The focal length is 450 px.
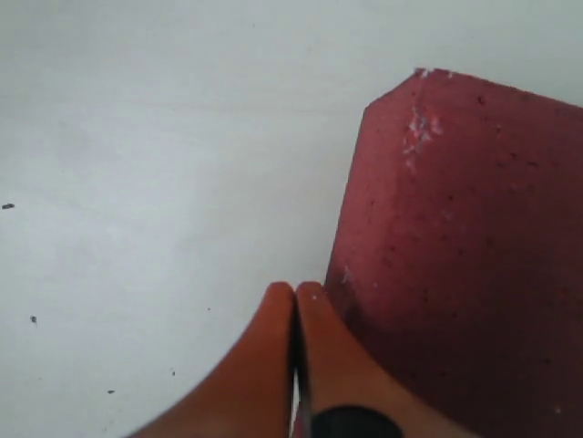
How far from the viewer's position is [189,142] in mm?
206

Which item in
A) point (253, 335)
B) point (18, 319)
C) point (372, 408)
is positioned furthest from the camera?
point (18, 319)

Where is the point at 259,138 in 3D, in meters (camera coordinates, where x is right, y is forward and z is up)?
(-0.014, 0.208, 0.028)

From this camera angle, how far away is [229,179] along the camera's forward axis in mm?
207

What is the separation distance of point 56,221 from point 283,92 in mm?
118

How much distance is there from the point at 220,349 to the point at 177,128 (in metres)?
0.103

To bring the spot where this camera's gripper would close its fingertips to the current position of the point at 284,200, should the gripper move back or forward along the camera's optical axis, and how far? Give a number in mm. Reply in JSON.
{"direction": "forward", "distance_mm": 89}

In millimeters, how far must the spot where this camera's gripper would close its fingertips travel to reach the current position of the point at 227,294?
93

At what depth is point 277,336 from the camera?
3.46 inches

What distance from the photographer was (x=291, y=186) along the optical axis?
20.8 cm

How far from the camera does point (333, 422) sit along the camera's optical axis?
61 millimetres

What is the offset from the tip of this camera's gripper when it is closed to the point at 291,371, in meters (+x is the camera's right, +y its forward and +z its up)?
(-0.001, -0.026, -0.004)

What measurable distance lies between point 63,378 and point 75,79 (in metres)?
0.133

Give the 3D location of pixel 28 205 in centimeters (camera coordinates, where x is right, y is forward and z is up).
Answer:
(-11.6, 20.2, -0.3)

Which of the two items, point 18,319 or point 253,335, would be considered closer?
point 253,335

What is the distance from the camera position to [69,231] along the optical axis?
0.203m

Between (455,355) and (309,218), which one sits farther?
(309,218)

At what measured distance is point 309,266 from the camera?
209mm

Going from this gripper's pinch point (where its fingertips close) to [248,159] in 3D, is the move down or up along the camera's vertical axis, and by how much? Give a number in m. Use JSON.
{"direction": "up", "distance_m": 0.050}

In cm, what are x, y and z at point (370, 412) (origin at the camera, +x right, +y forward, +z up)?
(1.1, 6.3, -3.0)

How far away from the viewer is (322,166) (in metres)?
0.209

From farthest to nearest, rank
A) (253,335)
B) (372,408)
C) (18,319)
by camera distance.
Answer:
(18,319) > (253,335) > (372,408)

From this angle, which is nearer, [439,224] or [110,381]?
[439,224]

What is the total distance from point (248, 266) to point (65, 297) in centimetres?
8.2

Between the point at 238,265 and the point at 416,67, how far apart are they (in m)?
0.125

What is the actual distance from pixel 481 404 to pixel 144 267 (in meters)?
0.149

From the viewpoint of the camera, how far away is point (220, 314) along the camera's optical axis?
207 millimetres
